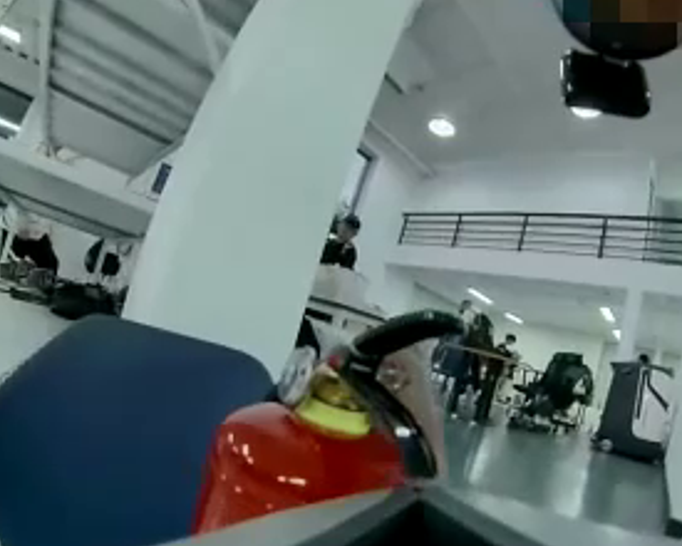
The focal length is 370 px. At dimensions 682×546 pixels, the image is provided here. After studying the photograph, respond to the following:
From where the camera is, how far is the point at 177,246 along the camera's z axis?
533 mm

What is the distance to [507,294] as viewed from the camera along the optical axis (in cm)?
627.0

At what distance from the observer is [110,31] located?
83.8 cm

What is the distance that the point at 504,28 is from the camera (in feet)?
14.801

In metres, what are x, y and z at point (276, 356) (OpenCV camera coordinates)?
(-0.110, 0.138, 0.627)

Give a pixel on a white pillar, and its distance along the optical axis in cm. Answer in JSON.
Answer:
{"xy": [288, 117], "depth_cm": 61.7}

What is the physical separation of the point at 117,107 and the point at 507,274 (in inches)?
227.37

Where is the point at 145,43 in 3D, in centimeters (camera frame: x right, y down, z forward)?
(-51.6, -58.3, 86.9)

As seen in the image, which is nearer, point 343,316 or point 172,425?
point 172,425

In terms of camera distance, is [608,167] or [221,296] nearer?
[221,296]

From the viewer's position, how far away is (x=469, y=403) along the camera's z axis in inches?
144.13

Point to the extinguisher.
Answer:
(283, 457)

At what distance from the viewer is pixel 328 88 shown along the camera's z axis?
65.4 cm

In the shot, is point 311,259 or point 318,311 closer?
point 311,259

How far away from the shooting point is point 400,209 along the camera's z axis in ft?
25.141

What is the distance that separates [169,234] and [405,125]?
7.180 metres

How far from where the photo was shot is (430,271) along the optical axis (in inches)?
277.08

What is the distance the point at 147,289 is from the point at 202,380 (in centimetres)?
17.8

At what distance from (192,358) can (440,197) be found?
7298 mm
